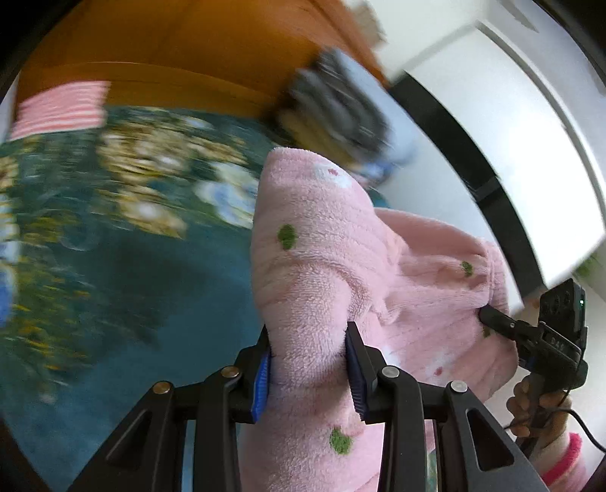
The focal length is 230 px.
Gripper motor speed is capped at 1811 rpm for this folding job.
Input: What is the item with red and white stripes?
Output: a piece of striped fabric
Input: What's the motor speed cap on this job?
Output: The gripper motor speed is capped at 1811 rpm.
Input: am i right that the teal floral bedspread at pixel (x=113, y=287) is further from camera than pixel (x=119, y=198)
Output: no
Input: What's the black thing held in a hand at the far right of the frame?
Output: a handheld gripper
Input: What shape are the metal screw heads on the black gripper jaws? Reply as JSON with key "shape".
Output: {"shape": "round"}
